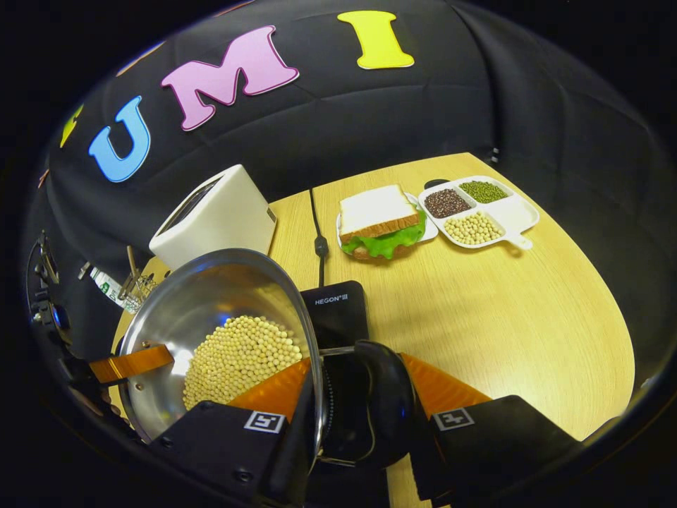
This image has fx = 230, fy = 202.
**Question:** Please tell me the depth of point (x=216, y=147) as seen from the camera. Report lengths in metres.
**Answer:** 0.52 m

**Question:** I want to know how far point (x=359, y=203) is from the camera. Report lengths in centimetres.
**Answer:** 32 cm

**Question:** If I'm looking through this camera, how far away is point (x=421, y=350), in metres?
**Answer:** 0.18 m

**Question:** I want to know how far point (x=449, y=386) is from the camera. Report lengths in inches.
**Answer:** 3 in

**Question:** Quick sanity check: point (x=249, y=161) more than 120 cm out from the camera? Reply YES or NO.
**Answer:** NO

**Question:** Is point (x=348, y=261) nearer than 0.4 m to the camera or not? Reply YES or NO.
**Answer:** YES

